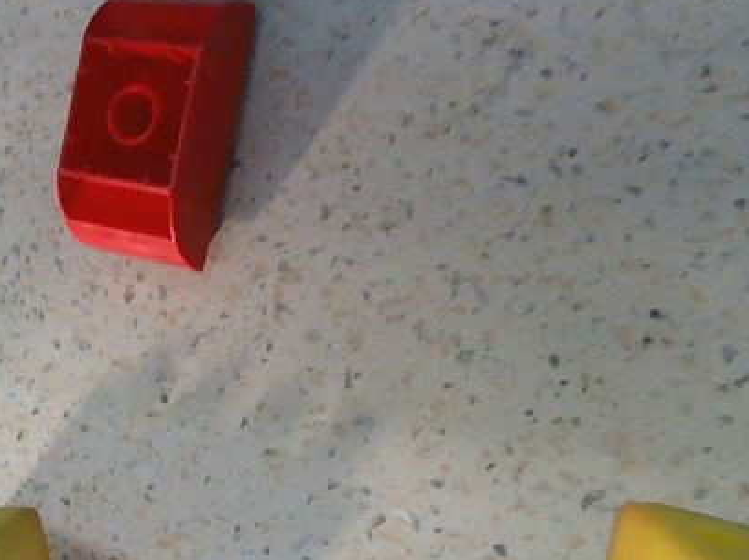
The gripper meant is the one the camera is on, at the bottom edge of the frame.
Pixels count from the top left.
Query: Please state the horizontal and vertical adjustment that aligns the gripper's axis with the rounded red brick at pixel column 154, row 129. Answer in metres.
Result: left by 0.036, then up by 0.033
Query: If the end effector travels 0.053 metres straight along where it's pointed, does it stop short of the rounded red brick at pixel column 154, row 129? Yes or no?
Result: yes
